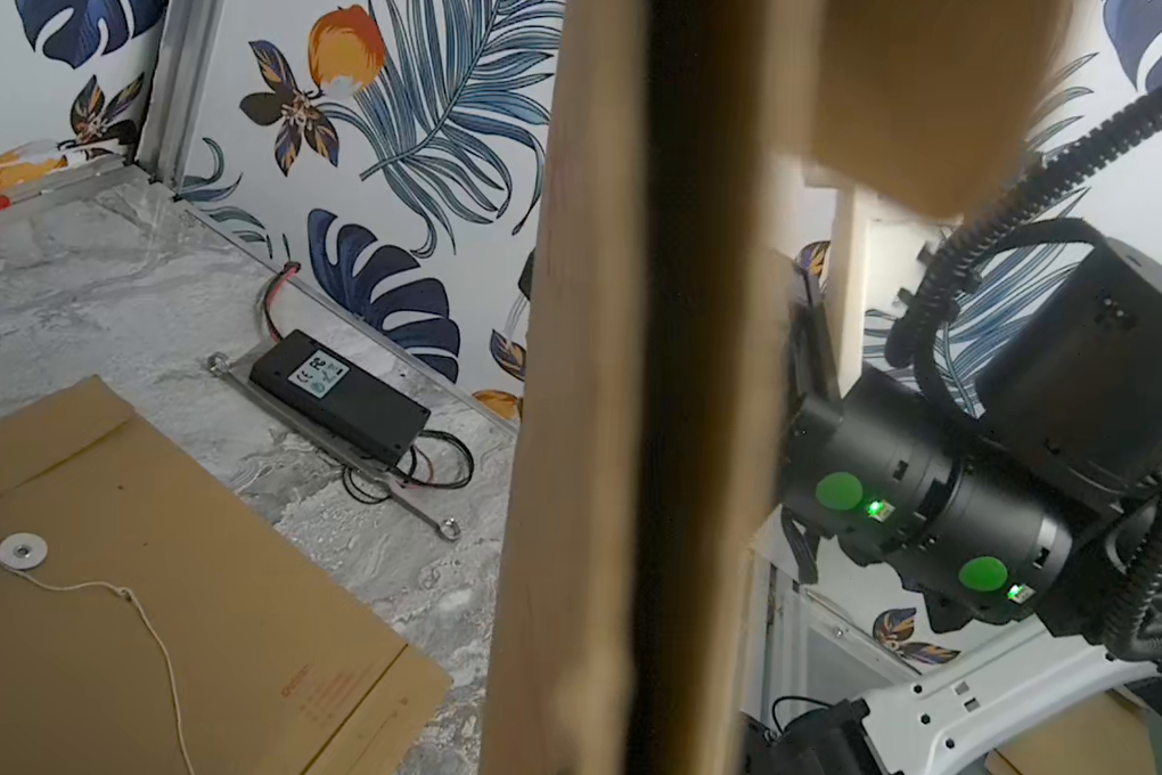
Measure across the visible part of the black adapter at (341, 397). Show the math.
Real size: about 14.1 cm
Edge pixels: (266, 351), (413, 441)
Size in pixels = sqrt((413 - 266)^2 + (441 - 351)^2) = 172 px
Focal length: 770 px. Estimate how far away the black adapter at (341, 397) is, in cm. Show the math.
Depth = focal length * real size / size in pixels = 770 * 14.1 / 172 = 63.1 cm
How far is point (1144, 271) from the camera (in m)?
0.235
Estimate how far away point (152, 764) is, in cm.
42.3
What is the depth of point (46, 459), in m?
0.508
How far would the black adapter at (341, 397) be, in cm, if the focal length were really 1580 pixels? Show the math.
Depth = focal length * real size / size in pixels = 1580 * 14.1 / 172 = 129.5 cm
